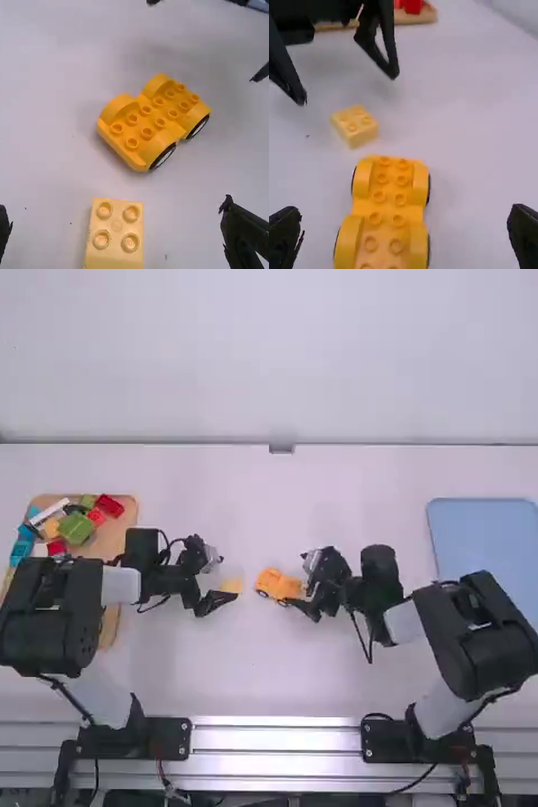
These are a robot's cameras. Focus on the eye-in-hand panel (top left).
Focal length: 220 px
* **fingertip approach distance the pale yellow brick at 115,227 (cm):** 2
